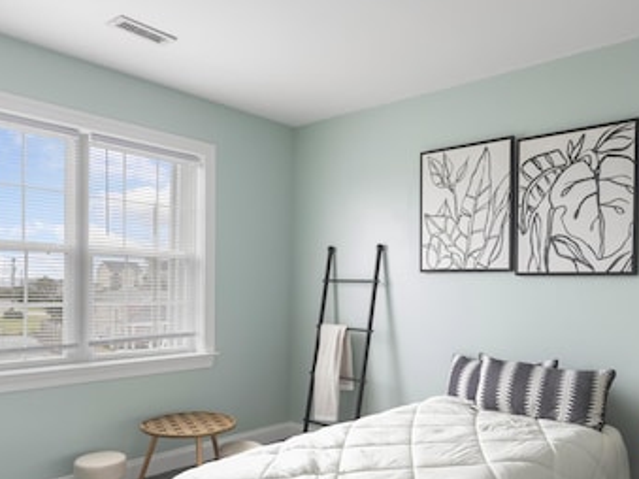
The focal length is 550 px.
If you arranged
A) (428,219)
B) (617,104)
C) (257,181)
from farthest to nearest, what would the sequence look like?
1. (257,181)
2. (428,219)
3. (617,104)

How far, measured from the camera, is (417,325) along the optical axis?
12.2 feet

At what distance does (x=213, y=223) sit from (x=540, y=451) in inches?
106

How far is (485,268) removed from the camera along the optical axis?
11.1 ft

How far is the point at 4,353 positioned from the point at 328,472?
81.7 inches

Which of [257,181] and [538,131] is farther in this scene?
[257,181]

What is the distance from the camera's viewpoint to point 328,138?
4.41m

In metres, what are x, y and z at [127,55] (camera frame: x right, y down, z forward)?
(-1.10, -1.04, 3.32)

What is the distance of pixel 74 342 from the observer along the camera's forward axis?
129 inches

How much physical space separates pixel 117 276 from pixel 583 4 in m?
2.97

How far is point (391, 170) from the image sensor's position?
13.0 ft

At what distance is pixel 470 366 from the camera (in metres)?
3.09

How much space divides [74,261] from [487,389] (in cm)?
249

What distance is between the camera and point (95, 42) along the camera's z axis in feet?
10.4

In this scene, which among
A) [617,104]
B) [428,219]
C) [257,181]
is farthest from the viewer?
[257,181]

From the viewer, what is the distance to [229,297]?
4096 millimetres

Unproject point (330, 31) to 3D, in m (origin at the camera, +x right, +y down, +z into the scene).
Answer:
(0.06, -1.05, 2.96)

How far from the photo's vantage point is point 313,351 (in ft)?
14.1

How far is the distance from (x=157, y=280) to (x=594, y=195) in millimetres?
2742

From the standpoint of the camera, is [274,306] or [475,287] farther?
[274,306]

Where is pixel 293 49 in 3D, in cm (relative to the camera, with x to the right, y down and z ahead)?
(-14, -104, 320)

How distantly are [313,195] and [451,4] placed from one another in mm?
2045

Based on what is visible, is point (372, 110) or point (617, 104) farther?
point (372, 110)
